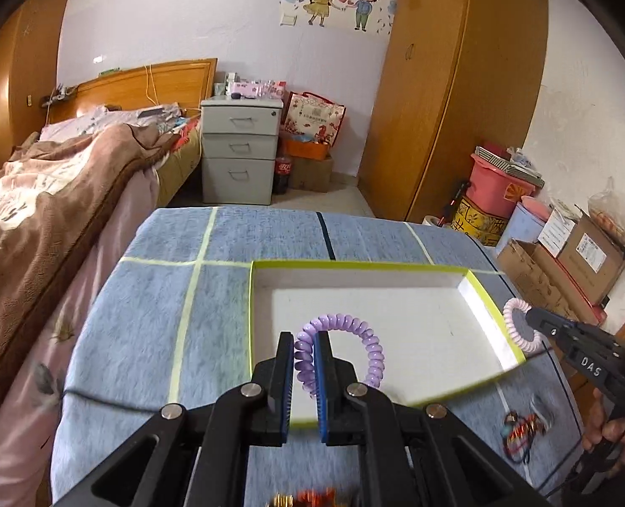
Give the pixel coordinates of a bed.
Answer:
(54,202)

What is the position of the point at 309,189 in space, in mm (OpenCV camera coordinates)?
(-19, -417, 1641)

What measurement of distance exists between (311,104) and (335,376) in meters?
1.577

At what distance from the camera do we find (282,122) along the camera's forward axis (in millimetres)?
1399

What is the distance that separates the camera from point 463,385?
0.196 meters

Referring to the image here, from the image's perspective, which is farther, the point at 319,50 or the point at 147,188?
the point at 319,50

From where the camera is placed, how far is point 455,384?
0.196 meters

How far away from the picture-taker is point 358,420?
0.062 m

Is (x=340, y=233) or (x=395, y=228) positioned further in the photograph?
(x=395, y=228)

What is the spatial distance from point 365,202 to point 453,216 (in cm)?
67.6

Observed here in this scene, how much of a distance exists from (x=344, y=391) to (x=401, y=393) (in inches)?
5.88

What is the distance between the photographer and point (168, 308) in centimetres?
20.9

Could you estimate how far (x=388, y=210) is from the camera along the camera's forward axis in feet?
4.345

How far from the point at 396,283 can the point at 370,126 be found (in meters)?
1.582

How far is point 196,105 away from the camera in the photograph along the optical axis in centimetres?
126.3

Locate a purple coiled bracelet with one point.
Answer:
[369, 345]

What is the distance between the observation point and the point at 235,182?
1.288 meters

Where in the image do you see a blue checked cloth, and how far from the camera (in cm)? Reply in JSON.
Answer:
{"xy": [147, 332], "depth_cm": 18.3}

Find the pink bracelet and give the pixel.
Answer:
(508, 318)

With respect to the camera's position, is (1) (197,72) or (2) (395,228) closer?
(2) (395,228)

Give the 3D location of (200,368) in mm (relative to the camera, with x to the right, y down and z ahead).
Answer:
(-87, 88, 173)
